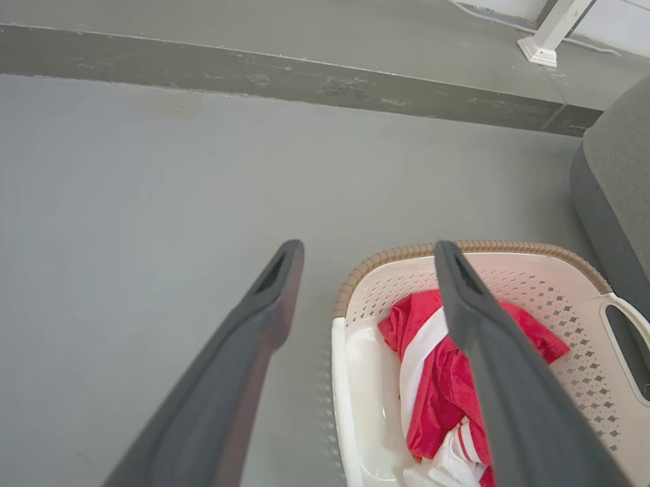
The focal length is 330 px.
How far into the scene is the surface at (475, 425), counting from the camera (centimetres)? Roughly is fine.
Approximately 27 centimetres.
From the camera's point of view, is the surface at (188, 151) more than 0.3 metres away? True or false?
True
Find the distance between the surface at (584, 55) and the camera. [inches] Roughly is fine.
The depth is 26 inches.
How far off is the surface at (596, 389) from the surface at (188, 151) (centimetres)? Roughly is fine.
My estimate is 54 centimetres.
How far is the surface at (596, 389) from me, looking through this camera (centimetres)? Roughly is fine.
Approximately 29 centimetres.
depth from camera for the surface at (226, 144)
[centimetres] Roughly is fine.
Approximately 47 centimetres.
